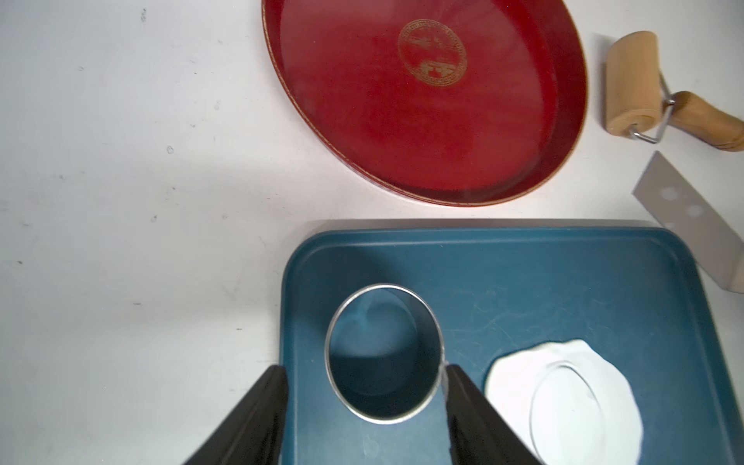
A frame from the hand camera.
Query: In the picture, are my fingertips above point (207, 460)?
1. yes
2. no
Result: 1.
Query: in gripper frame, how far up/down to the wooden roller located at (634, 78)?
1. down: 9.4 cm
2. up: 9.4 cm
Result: 2.
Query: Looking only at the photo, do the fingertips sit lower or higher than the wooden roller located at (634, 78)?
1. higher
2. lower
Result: 2.
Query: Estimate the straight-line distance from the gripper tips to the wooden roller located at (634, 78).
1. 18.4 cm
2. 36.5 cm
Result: 2.
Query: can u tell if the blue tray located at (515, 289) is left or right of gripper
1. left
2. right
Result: 2.
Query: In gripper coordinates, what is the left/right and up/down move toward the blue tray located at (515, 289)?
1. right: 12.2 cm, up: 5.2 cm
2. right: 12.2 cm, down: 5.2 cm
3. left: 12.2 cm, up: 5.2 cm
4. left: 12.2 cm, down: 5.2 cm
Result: 2.
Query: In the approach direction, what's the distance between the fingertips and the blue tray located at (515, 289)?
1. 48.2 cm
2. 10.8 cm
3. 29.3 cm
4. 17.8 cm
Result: 2.
